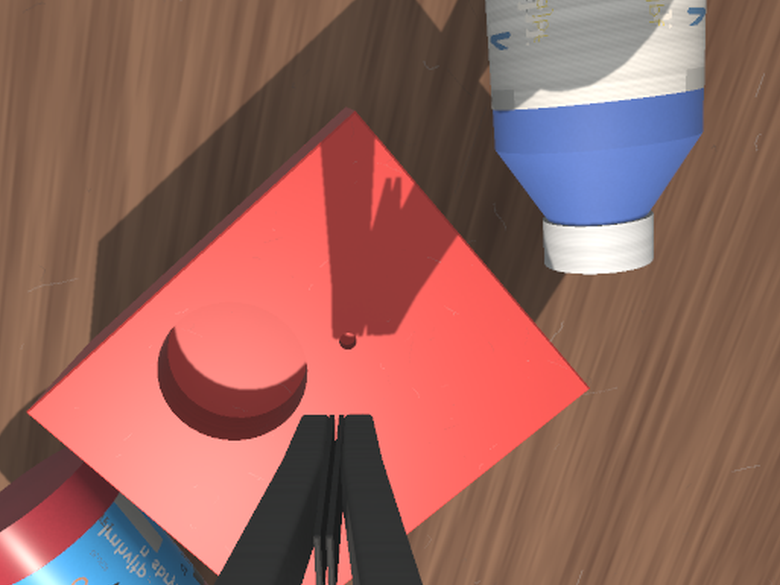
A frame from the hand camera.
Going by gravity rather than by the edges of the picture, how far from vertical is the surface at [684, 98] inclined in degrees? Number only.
59
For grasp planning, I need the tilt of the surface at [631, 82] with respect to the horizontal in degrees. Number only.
2
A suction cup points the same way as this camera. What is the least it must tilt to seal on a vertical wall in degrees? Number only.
74
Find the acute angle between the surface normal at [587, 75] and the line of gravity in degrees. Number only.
24
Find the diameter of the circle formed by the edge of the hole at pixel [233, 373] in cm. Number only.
4
